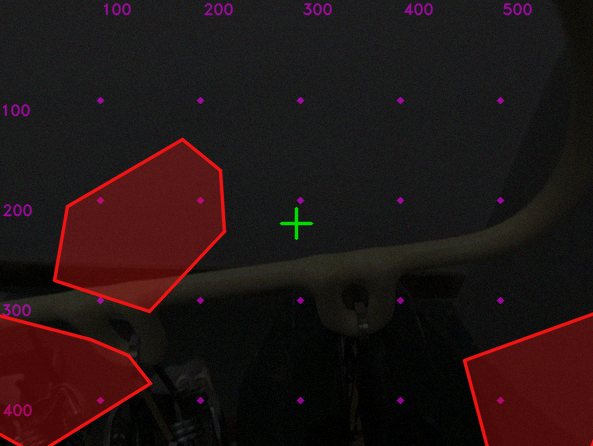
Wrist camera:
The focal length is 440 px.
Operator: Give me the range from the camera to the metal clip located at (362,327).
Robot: 7.3 centimetres
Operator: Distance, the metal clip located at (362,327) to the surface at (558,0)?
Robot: 5.8 centimetres
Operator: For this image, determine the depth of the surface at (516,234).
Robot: 6.9 centimetres
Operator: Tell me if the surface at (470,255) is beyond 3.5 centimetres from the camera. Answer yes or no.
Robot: Yes
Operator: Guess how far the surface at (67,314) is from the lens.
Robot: 7.8 centimetres
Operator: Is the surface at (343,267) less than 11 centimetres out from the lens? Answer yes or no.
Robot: Yes
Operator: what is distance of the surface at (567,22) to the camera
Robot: 6.4 centimetres
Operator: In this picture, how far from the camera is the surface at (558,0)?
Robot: 6.3 centimetres
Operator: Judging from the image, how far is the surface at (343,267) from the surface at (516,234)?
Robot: 2.8 centimetres
